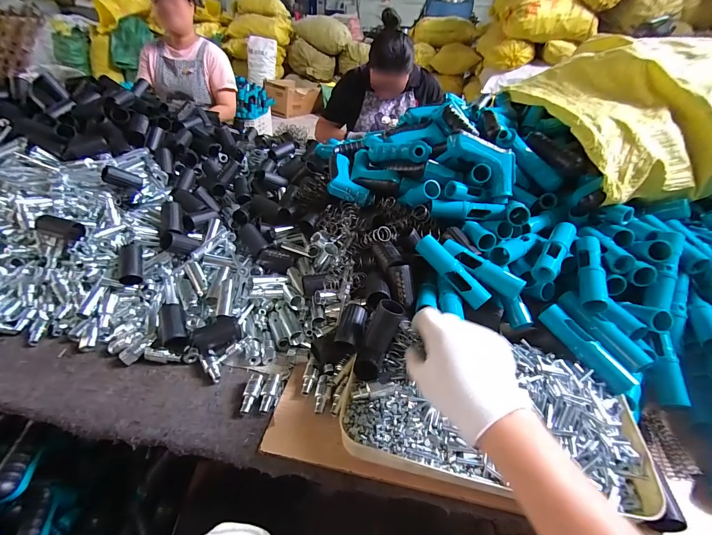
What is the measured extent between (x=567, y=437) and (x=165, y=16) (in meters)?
2.075

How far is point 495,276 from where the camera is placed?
0.440 m

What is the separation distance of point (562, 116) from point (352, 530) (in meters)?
0.890

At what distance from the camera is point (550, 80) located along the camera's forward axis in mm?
677

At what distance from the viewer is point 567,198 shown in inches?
22.45

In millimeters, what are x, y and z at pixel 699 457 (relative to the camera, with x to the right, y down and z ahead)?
(411, 227, 390)

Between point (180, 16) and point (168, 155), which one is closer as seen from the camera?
point (168, 155)

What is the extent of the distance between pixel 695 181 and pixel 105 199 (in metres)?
1.039

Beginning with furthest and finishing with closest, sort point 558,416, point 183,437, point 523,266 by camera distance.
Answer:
point 523,266 > point 183,437 > point 558,416

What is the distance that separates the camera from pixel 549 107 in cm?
61.9

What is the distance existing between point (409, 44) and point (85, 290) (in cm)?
129.0

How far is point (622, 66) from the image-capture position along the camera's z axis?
23.48 inches

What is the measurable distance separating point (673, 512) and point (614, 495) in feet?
0.178

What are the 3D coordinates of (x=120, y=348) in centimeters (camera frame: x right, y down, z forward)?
(-33.8, 11.6, 46.9)

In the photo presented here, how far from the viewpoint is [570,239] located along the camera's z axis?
47.5cm

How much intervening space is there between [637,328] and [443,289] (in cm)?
24.0

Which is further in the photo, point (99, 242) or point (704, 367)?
point (99, 242)

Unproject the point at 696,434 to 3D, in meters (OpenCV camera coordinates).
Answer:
(0.423, 0.208, 0.405)

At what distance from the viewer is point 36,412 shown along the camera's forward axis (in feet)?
1.354

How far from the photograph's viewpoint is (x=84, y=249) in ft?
1.805

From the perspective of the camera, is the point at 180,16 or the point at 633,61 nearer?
the point at 633,61

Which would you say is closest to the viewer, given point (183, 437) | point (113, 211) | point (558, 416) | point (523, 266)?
point (558, 416)

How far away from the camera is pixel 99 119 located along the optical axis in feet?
2.238
